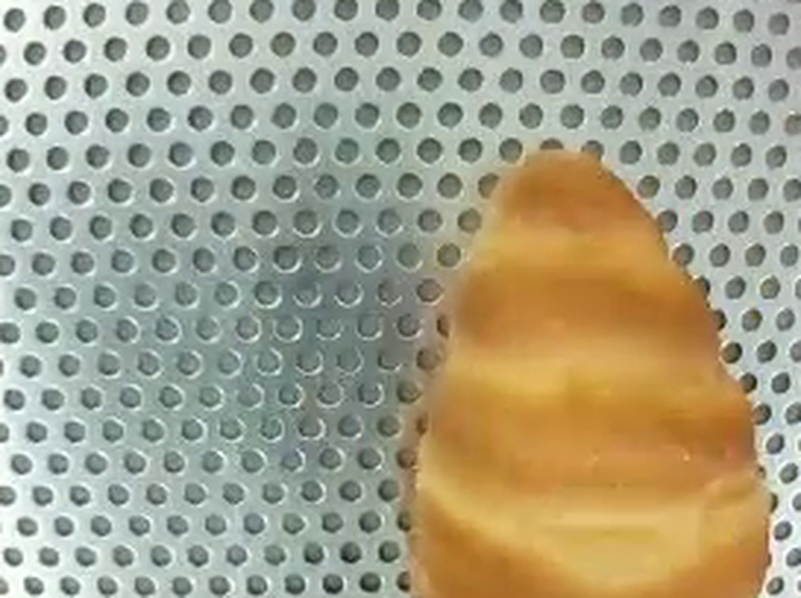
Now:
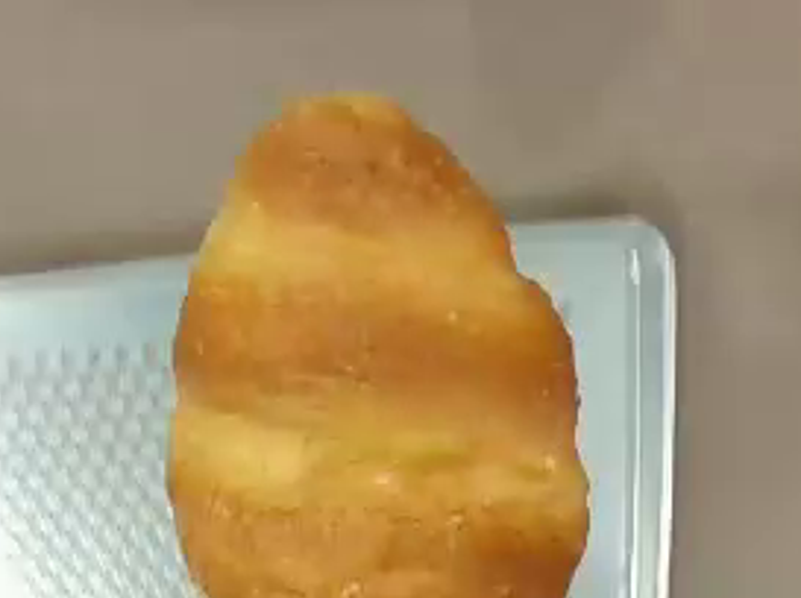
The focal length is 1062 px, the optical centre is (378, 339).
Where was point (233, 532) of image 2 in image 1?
moved
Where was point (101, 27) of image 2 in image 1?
out of view
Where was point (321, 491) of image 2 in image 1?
moved
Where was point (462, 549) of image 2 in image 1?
moved
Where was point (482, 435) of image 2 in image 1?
moved
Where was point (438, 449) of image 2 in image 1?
moved
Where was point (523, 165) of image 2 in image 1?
out of view
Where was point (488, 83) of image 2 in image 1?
out of view
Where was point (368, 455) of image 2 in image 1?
moved
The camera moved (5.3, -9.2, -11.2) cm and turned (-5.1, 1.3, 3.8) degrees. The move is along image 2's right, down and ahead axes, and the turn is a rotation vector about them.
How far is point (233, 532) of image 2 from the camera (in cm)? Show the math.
Same point in image 1: it moved, so can't triangulate
Depth ≈ 10.4 cm
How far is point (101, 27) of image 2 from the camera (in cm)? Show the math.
Same point in image 1: out of view, so can't triangulate
Depth ≈ 27.7 cm
